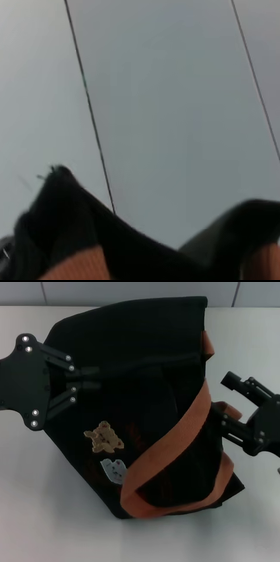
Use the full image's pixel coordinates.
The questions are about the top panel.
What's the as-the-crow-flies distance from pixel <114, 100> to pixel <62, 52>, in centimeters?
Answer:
17.3 centimeters
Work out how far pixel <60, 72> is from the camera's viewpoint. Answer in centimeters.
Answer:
104.7 centimeters
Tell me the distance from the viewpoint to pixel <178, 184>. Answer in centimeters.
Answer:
84.8 centimeters
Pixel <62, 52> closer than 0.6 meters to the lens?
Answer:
no
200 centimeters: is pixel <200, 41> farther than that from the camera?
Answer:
no
